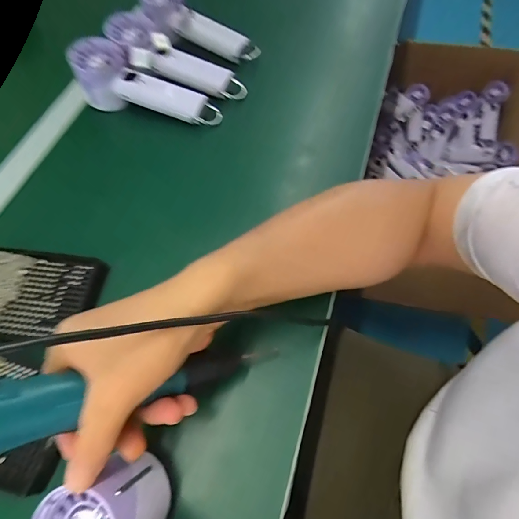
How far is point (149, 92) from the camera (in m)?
0.408
